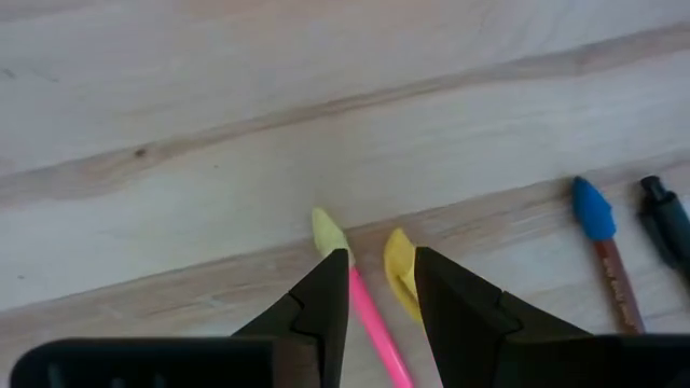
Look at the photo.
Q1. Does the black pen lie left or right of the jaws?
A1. Looks like right.

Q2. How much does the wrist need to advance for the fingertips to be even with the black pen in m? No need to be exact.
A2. 0.04 m along the approach axis.

